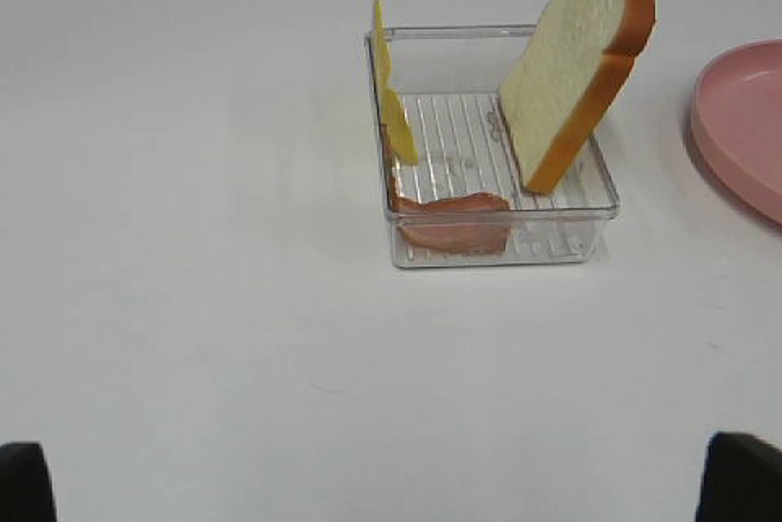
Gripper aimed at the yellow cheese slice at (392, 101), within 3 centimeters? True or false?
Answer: True.
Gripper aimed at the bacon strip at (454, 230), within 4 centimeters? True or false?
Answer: False.
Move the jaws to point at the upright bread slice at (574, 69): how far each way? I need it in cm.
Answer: Right by 12.4 centimeters and up by 2.1 centimeters.
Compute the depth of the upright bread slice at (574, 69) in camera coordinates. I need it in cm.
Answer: 47.9 centimeters.
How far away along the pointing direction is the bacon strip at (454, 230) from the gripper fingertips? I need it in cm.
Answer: 34.4 centimeters.
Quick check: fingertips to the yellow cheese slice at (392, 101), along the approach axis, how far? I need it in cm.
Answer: 43.0 centimeters.
